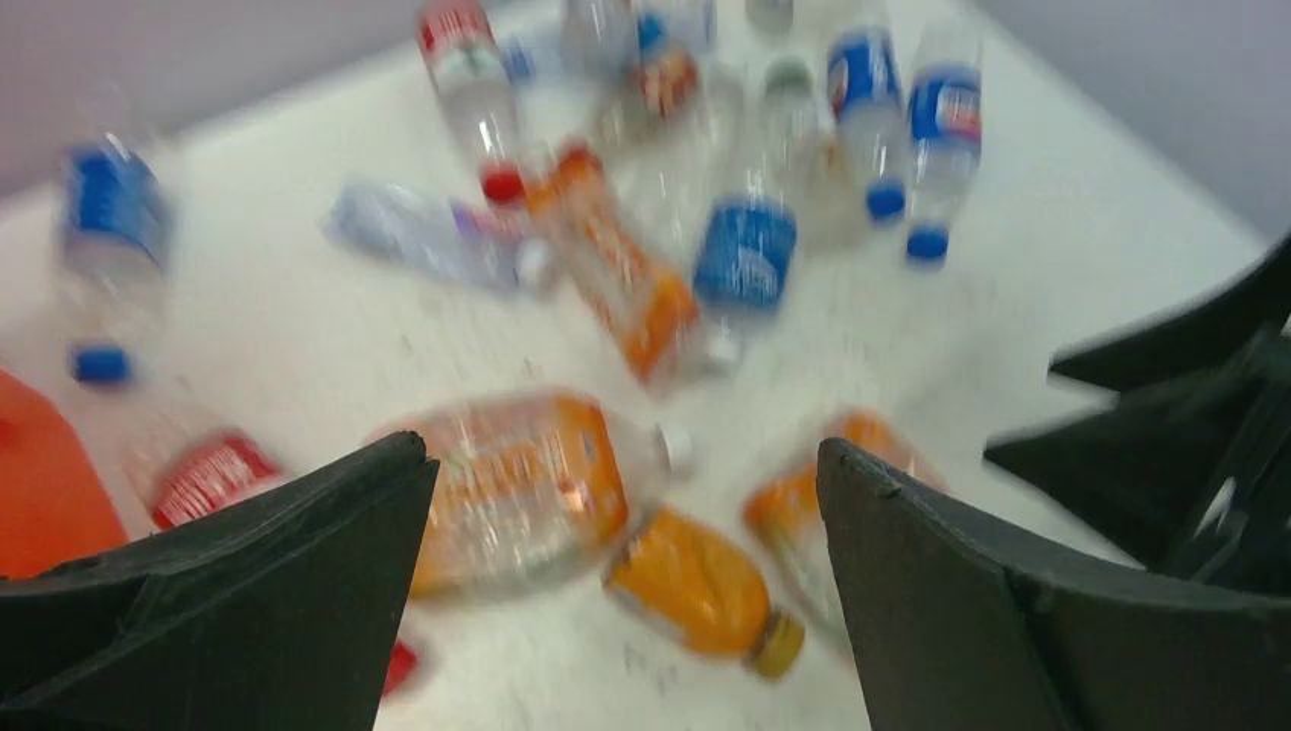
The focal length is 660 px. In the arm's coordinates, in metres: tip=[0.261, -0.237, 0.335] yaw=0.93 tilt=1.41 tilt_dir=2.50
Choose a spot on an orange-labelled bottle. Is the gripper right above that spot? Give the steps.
Orange-labelled bottle: pixel (548, 465)
Where the gripper would land: (606, 642)
Gap right in the image ≈ -0.038 m
Gap up in the image ≈ 0.084 m
Image right, in the arm's axes = (cos(yaw), sin(yaw)) = (cos(0.93), sin(0.93)) = (0.598, 0.802)
Image up, in the arm's axes = (-sin(yaw), cos(yaw)) = (-0.802, 0.598)
Move = gap right * image right + gap up * image up = -0.038 * (0.598, 0.802) + 0.084 * (-0.802, 0.598) = (-0.090, 0.020) m
New position = tip + move = (0.261, -0.237) + (-0.090, 0.020) = (0.171, -0.217) m
Distance to move = sqrt((-0.090)^2 + 0.020^2) = 0.092 m
Lined up (within 0.02 m)? 0.092 >= 0.02, so no
